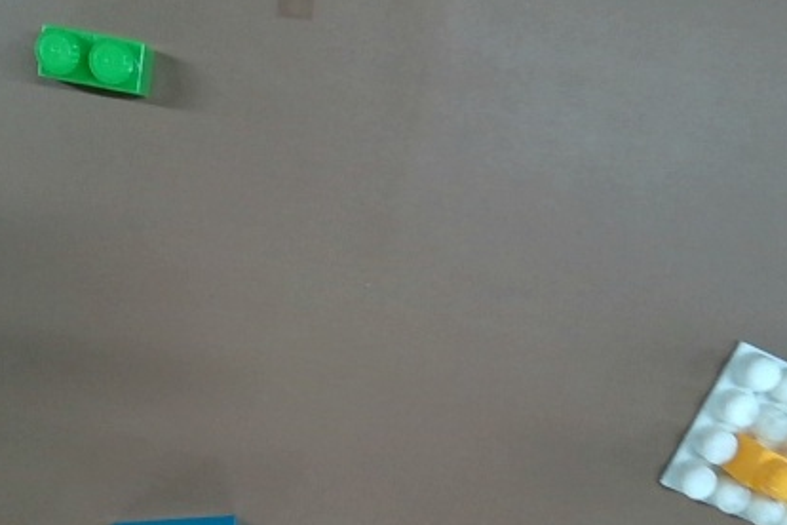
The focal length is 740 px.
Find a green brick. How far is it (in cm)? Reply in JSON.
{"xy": [73, 56], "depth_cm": 43.8}
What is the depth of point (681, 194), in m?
0.525
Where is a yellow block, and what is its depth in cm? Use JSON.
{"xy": [761, 468], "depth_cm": 55.9}
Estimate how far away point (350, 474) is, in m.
0.564
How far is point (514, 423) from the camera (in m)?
0.560
